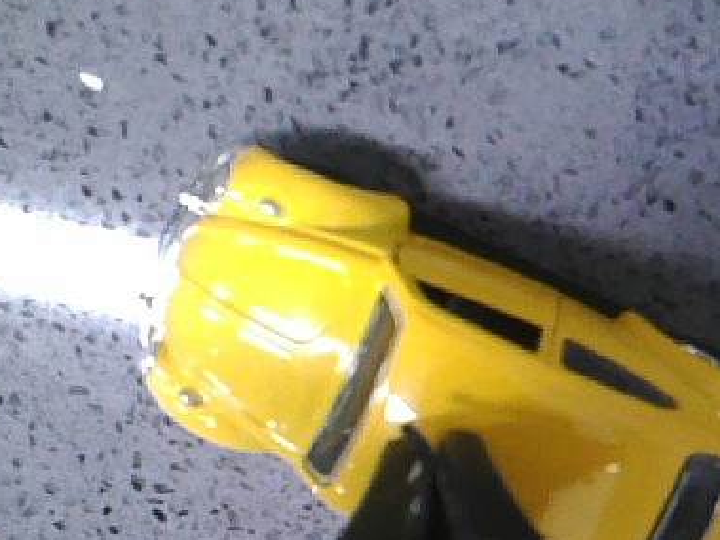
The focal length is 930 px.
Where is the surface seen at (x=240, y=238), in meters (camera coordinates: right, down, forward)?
(-0.017, -0.005, 0.138)

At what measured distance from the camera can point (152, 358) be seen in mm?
147

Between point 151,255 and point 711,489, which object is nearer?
point 711,489

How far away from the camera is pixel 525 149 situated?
0.156m

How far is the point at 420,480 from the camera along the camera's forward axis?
10.2cm

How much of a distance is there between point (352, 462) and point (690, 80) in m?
0.083

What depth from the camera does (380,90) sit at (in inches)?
6.27

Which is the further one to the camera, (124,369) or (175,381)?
(124,369)

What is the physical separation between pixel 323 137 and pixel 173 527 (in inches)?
3.08

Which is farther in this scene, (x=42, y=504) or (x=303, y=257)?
(x=42, y=504)

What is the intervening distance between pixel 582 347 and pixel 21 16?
11.2cm

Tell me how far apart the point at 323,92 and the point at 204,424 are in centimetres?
5.9

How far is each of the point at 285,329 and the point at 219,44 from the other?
5.7cm

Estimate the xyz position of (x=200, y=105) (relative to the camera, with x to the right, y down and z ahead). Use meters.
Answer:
(-0.028, -0.029, 0.165)

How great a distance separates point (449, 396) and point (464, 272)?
0.020 meters

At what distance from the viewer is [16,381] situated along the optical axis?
0.180m

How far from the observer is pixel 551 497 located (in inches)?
4.93

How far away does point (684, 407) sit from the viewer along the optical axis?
5.17 inches

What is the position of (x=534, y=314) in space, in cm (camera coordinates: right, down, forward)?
(2.5, 0.6, 13.3)

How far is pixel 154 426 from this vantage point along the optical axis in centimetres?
17.7

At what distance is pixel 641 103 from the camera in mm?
152
